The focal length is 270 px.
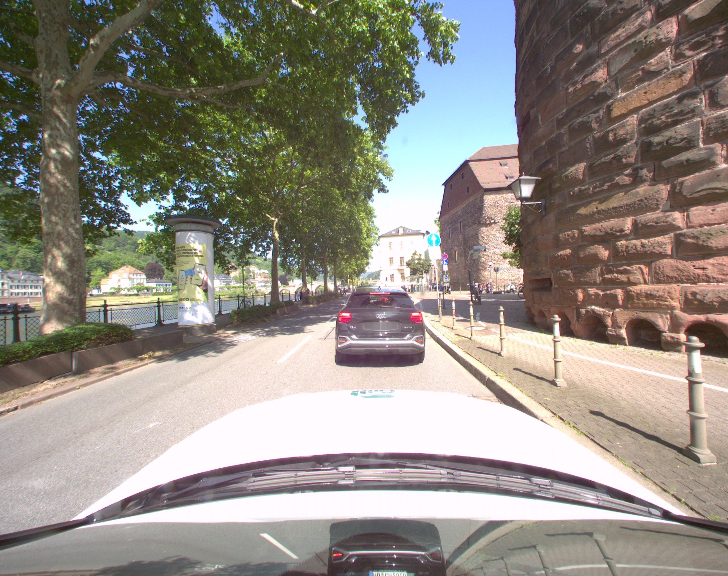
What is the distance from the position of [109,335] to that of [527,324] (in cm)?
1056

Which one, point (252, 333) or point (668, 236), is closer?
point (668, 236)

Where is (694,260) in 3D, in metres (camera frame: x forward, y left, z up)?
(4.28, -5.11, 0.39)

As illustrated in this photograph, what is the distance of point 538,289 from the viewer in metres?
7.28

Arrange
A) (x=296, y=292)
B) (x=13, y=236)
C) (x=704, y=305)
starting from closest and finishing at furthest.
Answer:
(x=704, y=305)
(x=13, y=236)
(x=296, y=292)

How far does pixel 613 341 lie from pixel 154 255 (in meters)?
24.2

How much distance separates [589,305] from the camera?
5.58 meters

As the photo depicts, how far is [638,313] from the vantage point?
488cm

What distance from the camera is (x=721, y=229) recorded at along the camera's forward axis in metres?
4.05

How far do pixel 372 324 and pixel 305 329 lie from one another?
5584mm

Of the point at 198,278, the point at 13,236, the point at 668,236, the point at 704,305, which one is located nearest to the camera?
the point at 704,305

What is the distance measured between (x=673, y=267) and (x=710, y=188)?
1.21 meters

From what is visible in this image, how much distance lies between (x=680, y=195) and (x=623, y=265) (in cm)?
127

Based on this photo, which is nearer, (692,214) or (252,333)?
(692,214)

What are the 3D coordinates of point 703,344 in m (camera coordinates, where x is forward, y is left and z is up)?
(4.53, -5.56, -0.94)

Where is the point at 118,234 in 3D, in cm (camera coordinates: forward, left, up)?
(1276, 1176, 239)

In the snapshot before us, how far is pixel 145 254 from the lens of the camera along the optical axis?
18.3m

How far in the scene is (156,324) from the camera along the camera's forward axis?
12.6m

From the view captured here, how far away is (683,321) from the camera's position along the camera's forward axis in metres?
4.39

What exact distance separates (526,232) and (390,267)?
202 feet

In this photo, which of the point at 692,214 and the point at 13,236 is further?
the point at 13,236

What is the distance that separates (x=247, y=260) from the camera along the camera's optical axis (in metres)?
23.1

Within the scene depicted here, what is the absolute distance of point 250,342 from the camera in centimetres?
838
